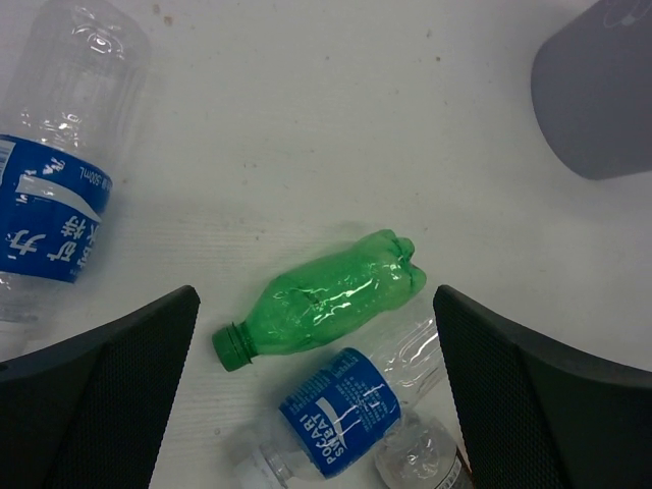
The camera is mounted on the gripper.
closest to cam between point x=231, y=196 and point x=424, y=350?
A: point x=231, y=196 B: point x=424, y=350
A
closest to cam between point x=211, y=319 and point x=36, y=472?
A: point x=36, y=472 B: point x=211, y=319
A
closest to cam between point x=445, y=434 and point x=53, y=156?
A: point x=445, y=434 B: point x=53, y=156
B
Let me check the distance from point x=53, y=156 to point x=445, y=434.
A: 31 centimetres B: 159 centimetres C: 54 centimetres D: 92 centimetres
A
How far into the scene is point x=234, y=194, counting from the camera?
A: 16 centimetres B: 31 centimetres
B
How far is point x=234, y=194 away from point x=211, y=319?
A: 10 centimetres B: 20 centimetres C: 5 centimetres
A
